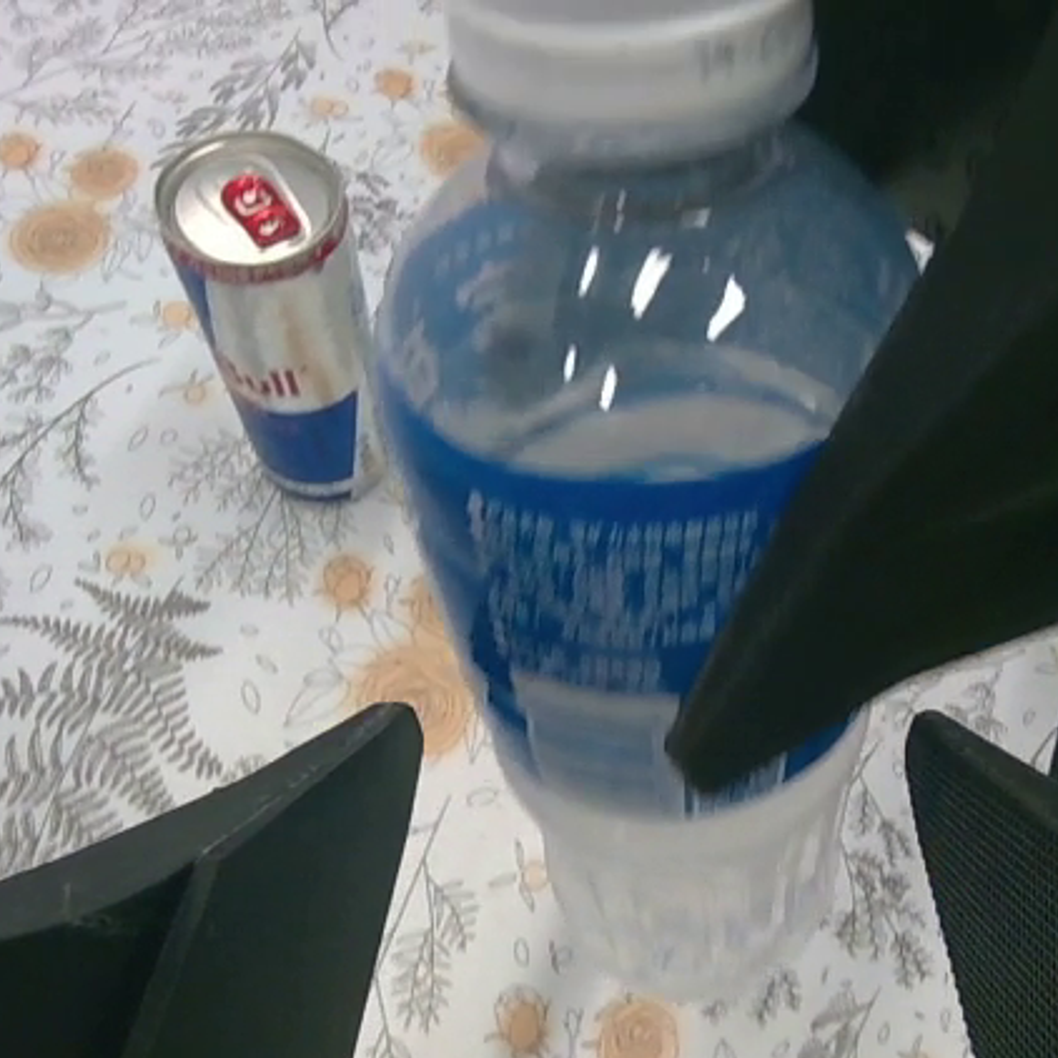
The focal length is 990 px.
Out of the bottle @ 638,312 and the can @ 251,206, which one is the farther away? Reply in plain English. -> Between the bottle @ 638,312 and the can @ 251,206, the one lying at greater depth is the can.
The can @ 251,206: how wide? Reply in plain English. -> From the image, the width of the can @ 251,206 is estimated at 48 mm.
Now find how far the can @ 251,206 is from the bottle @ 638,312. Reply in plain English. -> The estimated distance from the can @ 251,206 to the bottle @ 638,312 is 236 mm.
